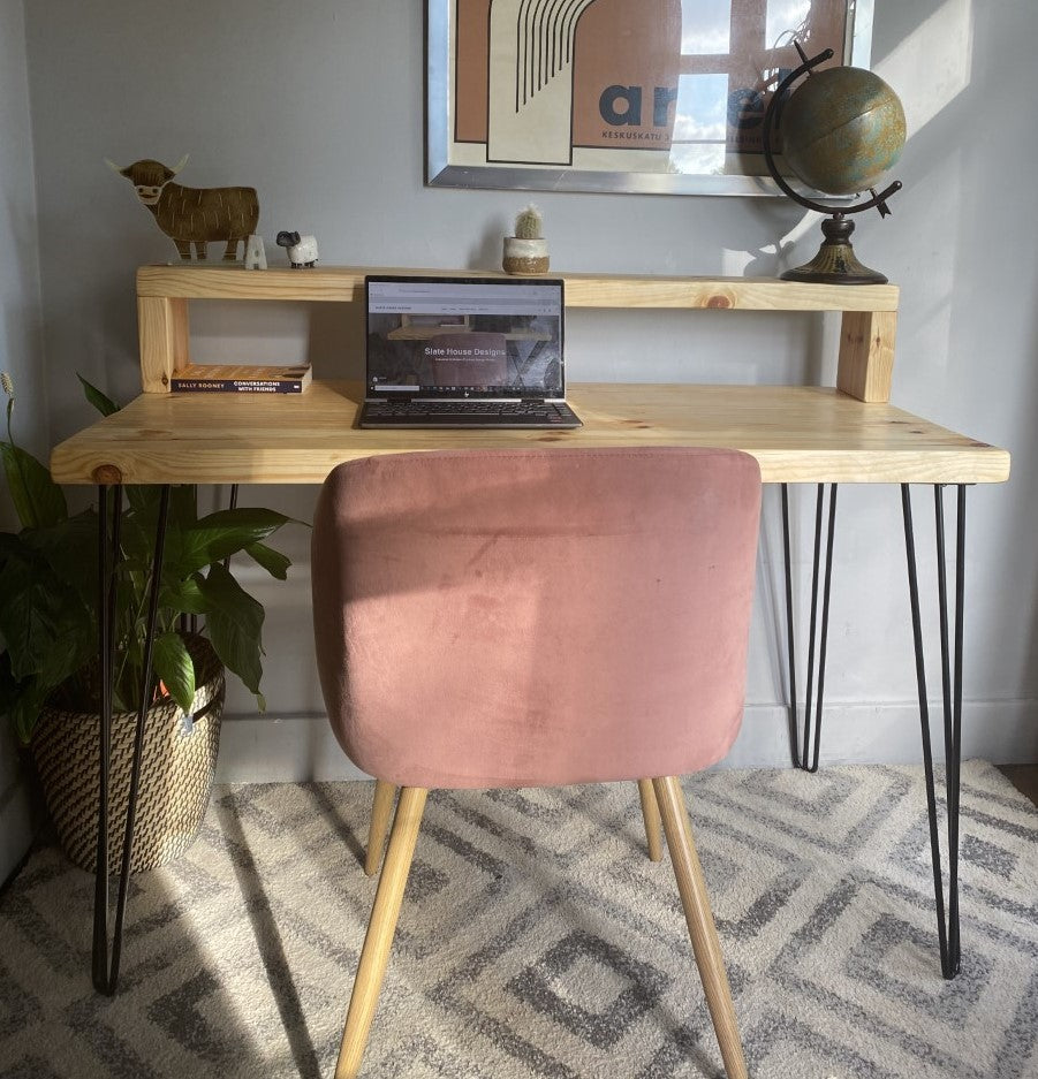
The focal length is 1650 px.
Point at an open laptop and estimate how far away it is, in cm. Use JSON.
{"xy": [466, 352], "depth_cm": 250.4}
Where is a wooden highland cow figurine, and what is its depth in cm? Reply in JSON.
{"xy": [192, 209], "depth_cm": 251.0}
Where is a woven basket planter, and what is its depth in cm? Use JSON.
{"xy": [160, 773], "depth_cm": 256.1}
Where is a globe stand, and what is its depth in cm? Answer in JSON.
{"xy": [834, 226], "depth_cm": 259.8}
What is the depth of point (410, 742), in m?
2.03
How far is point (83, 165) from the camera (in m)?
2.61
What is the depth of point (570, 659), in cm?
198.3
